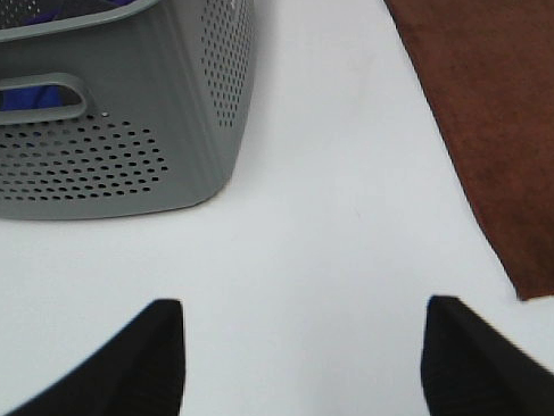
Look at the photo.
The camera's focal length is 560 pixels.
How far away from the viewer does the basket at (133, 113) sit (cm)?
Approximately 38.5 centimetres.
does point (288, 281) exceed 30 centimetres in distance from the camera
Yes
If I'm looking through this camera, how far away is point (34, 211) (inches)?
18.9 inches, roughly.
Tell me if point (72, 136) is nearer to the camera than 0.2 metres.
No
